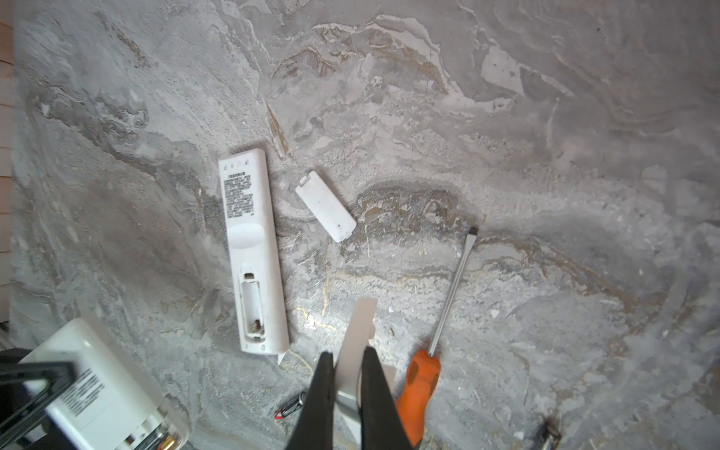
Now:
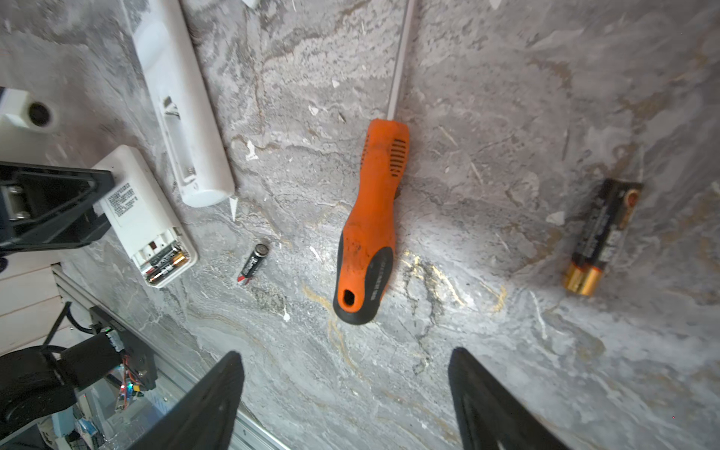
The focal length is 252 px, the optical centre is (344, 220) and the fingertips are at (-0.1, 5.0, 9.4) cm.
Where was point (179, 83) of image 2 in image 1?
[265, 269]
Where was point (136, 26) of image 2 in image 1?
[234, 216]
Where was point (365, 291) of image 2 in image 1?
out of view
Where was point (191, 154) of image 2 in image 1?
[263, 320]
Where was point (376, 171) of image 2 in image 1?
[421, 392]
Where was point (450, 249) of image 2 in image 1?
[456, 436]
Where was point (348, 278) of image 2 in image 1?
out of view
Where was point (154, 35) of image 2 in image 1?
[251, 231]
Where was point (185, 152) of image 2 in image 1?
[253, 312]
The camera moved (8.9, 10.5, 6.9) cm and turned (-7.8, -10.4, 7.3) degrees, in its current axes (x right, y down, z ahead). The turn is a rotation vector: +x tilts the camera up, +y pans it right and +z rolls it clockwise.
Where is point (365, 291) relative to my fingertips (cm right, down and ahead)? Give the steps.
Match in image 1: out of view, so can't triangulate
Depth ≈ 12.8 cm
Right of the camera ≈ 1.1 cm
Down from the camera ≈ 3.4 cm
From the fingertips = (right, down, depth) - fingertips = (1.1, 3.4, 12.8) - (-0.1, 5.0, 9.4) = (1.2, -1.6, 3.4) cm
Between the fingers? no
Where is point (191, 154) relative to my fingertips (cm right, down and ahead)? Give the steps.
Match in image 1: (263, 320)
Lens distortion: small
With the camera's turn undone = (263, 320) rotated by (7.8, 10.4, -7.3) degrees = (324, 285)
Disparity in x = 324 - 191 = 133 px
Pixels from centre = 324 - 344 = -20 px
Depth = (focal length * move right - pixels from centre * move ahead) / disparity = (252 * 8.9 - (-20) * 6.9) / 133 = (2242.8 - (-138)) / 133 = 2380.8 / 133 = 17.9 cm
Right of the camera ≈ -10.8 cm
Down from the camera ≈ -4.4 cm
From the fingertips = (right, down, depth) - fingertips = (-10.8, -4.4, 17.9) - (-0.1, 5.0, 9.4) = (-10.7, -9.4, 8.5) cm
Between the fingers? no
